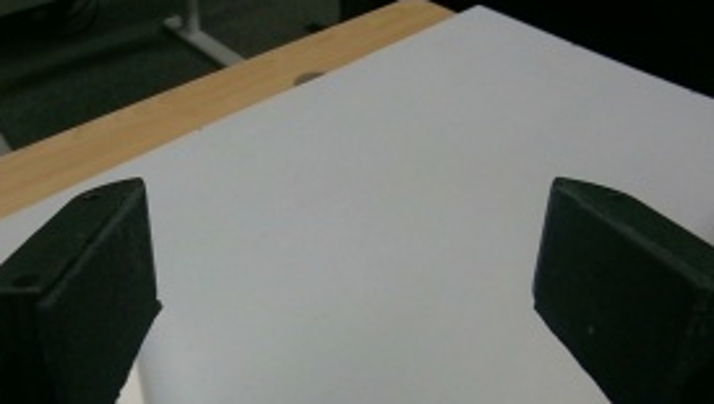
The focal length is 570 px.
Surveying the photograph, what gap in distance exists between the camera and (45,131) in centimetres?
155.5

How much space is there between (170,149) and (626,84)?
44.4 centimetres

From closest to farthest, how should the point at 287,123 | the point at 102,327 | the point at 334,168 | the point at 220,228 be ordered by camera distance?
the point at 102,327, the point at 220,228, the point at 334,168, the point at 287,123

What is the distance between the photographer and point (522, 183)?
46.0cm

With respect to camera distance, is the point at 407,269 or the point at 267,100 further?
the point at 267,100

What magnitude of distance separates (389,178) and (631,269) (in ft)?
1.202

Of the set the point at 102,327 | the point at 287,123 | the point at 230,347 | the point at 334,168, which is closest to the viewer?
the point at 102,327

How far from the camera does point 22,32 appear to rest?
1.981 metres

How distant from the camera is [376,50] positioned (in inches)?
23.96

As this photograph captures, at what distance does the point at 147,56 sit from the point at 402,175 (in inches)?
67.22

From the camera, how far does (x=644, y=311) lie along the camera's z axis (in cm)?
8.5

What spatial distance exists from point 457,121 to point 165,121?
26.5 cm

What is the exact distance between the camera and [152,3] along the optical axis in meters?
2.219

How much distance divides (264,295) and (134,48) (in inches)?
72.72

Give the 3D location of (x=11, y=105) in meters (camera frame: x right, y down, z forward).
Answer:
(-1.042, -0.293, 1.639)

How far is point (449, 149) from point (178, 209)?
0.228 metres

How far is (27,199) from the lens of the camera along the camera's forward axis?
41.8 cm

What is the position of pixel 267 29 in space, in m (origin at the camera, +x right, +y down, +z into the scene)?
(-0.332, -0.625, 2.086)

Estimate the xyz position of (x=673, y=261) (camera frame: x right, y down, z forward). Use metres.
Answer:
(0.043, 0.008, 0.081)

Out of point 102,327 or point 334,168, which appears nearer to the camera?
point 102,327

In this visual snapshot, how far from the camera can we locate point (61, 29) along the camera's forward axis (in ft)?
6.611

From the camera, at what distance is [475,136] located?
50.4 centimetres

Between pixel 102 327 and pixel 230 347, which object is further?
pixel 230 347
